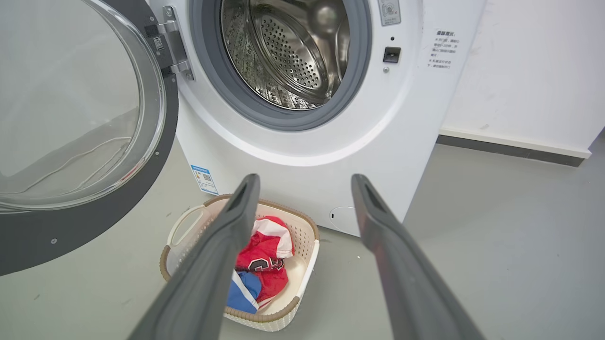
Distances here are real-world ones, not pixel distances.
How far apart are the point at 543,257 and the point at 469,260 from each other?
8.15 inches

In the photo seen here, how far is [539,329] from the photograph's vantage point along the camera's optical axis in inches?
18.15

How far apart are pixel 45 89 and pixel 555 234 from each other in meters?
1.201

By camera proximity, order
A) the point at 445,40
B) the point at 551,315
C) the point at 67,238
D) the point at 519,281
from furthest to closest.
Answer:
1. the point at 519,281
2. the point at 551,315
3. the point at 67,238
4. the point at 445,40

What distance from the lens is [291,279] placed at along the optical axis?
1.837ft

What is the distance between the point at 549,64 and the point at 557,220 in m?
0.492

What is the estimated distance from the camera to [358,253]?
24.28 inches

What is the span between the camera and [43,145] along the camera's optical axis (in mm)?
358

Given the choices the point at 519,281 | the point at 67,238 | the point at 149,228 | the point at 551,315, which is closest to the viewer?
the point at 67,238

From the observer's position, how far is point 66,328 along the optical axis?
49.2 cm

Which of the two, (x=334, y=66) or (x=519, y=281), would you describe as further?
(x=334, y=66)

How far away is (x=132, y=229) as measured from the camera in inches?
27.72

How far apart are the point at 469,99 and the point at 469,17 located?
2.348ft

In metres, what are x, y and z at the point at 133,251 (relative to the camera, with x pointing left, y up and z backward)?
(0.465, -0.235, -0.641)

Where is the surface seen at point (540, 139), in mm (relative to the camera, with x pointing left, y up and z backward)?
(-901, 109, -833)

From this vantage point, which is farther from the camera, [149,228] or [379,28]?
[149,228]

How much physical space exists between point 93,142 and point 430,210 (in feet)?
2.821

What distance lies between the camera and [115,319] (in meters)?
0.508

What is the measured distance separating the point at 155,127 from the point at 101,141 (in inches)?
3.69

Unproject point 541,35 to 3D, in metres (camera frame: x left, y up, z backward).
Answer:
(-0.740, 0.407, -0.664)

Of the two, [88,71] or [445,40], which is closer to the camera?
[445,40]

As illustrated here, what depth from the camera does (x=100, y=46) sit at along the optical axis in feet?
1.211

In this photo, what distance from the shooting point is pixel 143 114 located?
1.485ft
